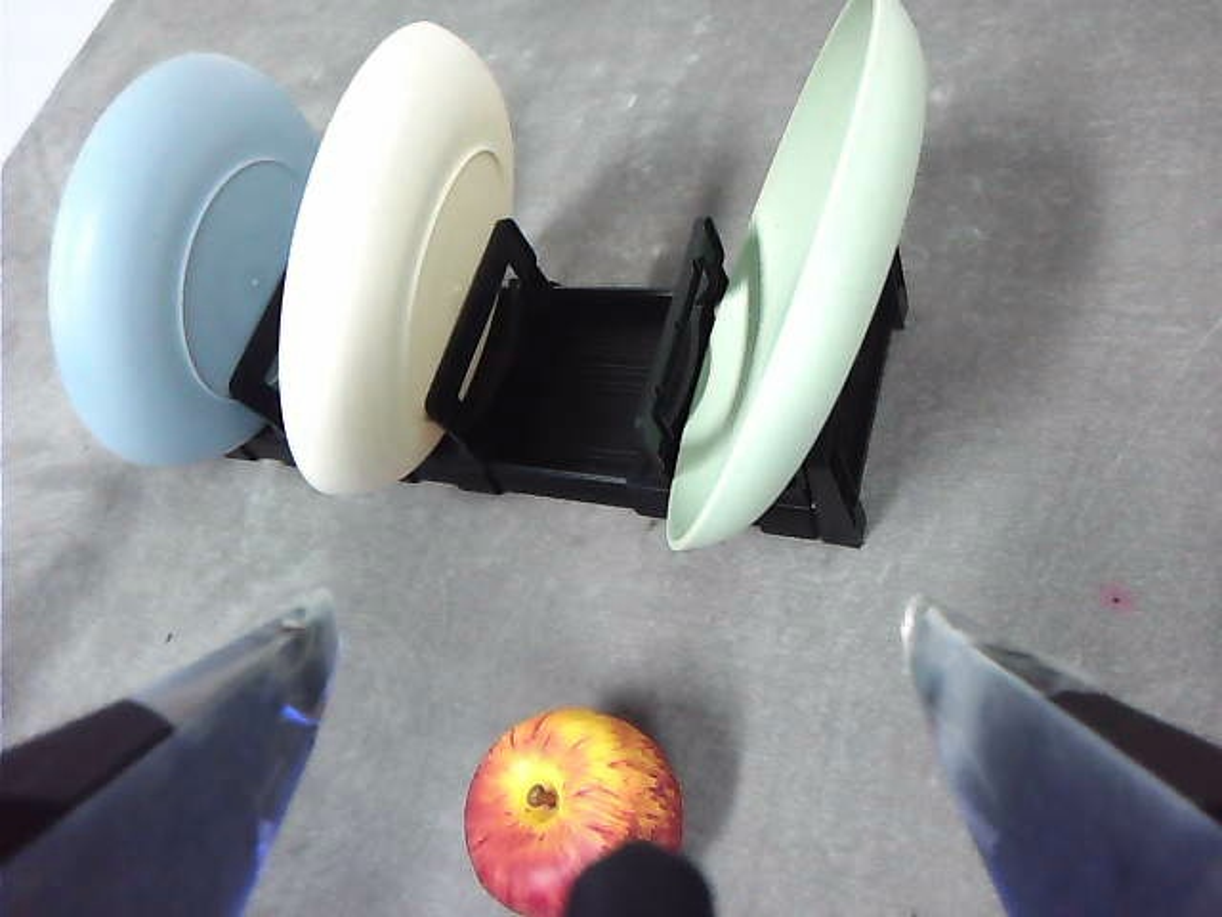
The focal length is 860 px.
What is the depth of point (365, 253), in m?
0.28
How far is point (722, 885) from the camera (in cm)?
31.4
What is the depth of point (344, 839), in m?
0.38
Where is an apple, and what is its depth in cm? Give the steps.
Position in the image: (568, 805)
Edge pixels: (470, 858), (659, 750)
Size in the image = sqrt((659 - 470)^2 + (858 - 750)^2) = 218 px
True size ≈ 7.2 cm
Distance from the camera = focal length * true size / size in the image = 860 * 7.2 / 218 = 28.4 cm
